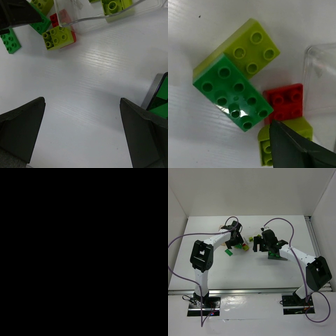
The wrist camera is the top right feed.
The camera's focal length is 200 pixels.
How far to go forward till I'm level with the green brick at pixel (233, 97)? [millimetres] Return JSON. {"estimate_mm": 19}
The green brick at pixel (233, 97) sits on which side of the fingers, left or right? Return JSON. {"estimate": "right"}
